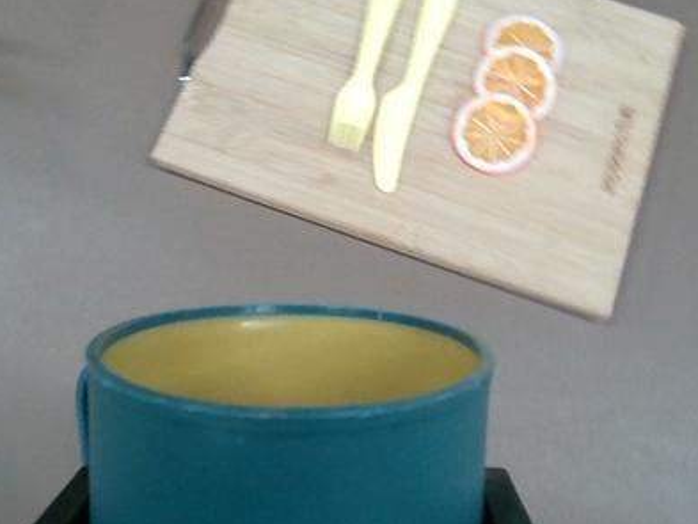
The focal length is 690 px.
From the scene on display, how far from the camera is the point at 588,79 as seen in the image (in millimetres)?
498

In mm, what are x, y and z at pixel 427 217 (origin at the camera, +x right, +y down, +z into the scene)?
(53, -30, 467)

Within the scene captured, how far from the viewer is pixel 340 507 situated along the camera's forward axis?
99mm

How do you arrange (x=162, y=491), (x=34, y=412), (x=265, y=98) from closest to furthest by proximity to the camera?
(x=162, y=491)
(x=34, y=412)
(x=265, y=98)

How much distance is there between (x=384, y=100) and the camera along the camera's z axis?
1.589ft

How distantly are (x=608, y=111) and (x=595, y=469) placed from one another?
0.811 ft

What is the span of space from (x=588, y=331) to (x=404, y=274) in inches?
5.11

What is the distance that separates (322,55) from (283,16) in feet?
0.142

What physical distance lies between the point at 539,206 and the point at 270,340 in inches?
13.83

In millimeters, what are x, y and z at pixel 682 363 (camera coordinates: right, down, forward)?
(223, 68, 463)

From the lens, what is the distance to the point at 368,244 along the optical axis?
47.7cm

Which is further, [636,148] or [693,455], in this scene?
[636,148]

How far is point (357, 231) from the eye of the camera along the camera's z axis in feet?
1.532

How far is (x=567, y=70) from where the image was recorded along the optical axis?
1.635 feet

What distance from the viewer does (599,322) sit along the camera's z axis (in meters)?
0.467

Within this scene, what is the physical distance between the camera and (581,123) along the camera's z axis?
0.489 m

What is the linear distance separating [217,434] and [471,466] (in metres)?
0.046

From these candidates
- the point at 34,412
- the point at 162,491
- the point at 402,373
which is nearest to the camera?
the point at 162,491

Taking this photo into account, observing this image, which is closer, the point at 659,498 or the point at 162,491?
the point at 162,491

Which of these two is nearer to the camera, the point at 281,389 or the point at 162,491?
the point at 162,491

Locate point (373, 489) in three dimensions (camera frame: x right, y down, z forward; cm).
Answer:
(0.4, 3.3, 10.1)

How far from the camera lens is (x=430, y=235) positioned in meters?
0.464

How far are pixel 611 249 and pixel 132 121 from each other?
0.348 m
